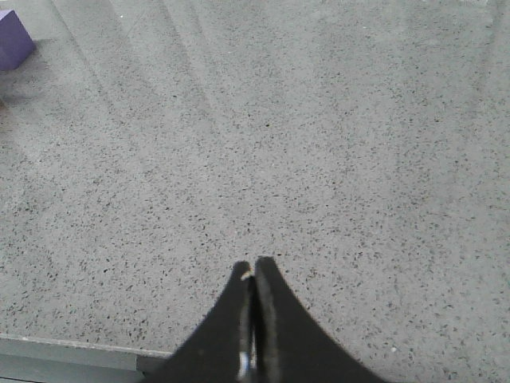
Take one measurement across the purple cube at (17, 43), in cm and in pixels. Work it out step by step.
Actual size ≈ 7.0 cm
Edge pixels: (17, 17), (17, 67)
Apparent size = 67 - 17 = 50 px
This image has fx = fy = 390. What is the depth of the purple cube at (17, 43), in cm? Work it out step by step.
Depth = focal length · actual size / apparent size = 390 · 7.0 / 50 = 54.6 cm
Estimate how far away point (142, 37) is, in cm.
55.6
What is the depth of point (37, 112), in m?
0.470
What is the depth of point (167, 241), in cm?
30.4
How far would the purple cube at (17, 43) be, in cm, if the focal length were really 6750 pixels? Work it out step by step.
Depth = focal length · actual size / apparent size = 6750 · 7.0 / 50 = 945.0 cm
